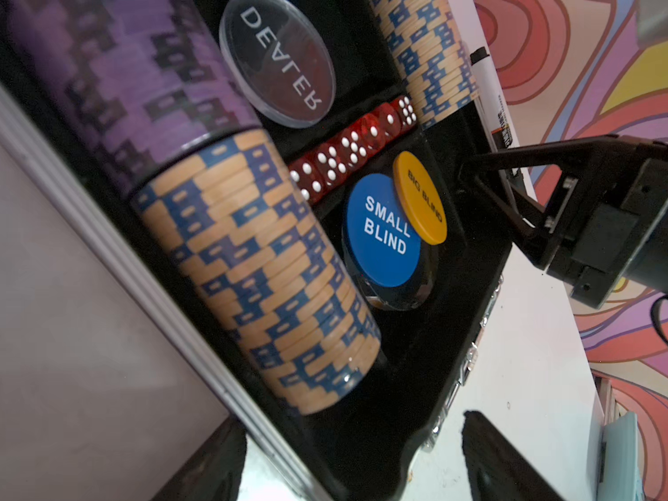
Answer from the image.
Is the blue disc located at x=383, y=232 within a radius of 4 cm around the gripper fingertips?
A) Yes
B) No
B

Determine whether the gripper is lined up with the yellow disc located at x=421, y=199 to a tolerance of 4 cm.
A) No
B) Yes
A

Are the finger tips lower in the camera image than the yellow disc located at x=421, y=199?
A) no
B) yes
B

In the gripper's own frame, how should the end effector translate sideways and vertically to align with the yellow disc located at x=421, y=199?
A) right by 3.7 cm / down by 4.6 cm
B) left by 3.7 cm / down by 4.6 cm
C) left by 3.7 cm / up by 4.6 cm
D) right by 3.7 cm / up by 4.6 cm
D

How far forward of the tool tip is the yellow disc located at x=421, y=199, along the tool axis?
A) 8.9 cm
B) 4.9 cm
A

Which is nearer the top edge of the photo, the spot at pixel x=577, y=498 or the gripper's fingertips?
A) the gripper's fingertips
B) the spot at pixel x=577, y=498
A

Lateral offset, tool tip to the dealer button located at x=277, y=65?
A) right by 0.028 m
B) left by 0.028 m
B

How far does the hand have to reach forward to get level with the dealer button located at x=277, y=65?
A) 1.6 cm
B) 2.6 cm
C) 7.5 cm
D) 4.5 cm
C

